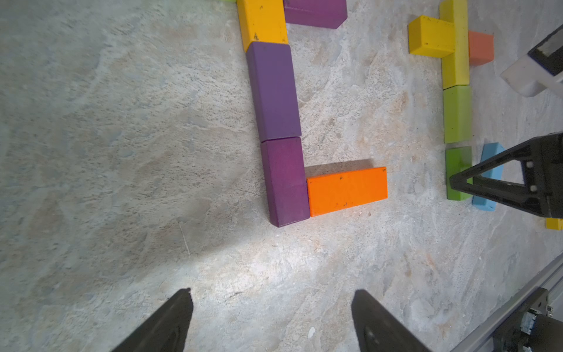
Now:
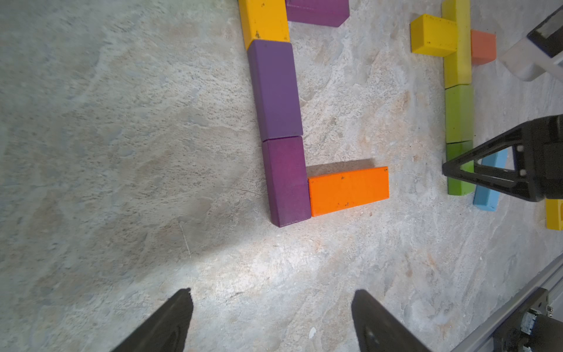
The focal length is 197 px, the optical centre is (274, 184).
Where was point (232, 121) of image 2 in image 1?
[231, 122]
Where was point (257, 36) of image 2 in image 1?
[255, 38]
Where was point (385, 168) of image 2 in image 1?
[384, 168]
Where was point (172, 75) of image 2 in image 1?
[172, 77]
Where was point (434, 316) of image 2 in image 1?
[433, 315]
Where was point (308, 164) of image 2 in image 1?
[306, 164]
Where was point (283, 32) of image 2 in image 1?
[281, 34]
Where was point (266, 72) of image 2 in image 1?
[264, 74]
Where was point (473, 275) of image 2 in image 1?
[472, 275]
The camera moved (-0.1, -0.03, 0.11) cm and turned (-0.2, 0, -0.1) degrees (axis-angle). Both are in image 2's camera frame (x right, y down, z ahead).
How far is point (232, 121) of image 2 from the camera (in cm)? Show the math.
Match in image 1: (231, 122)
Lens distortion: small
Without the rotation = (231, 122) rotated by (0.2, 0, 0.1) degrees = (231, 121)
Disparity in x = 231 - 232 = -1 px, too small to triangulate
Depth by eye ≈ 13.5 cm
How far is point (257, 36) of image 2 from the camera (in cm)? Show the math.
Match in image 1: (255, 38)
Lens distortion: small, but non-square pixels can throw off triangulation
Depth by eye ≈ 12.5 cm
